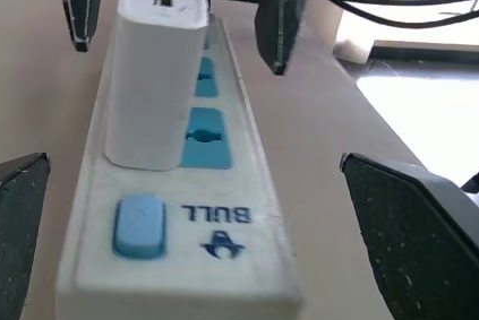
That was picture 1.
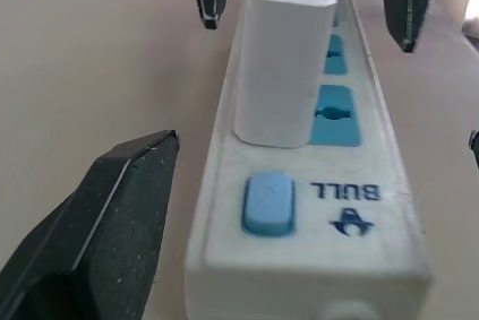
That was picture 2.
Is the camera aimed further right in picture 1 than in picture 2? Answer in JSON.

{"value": "yes"}

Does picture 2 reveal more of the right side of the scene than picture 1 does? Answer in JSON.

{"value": "no"}

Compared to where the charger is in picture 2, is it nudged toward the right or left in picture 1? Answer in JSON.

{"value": "left"}

